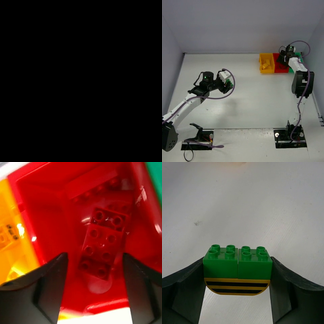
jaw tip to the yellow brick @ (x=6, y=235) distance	6.1 in
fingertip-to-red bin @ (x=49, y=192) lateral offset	2.2 in left
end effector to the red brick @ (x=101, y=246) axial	0.7 in
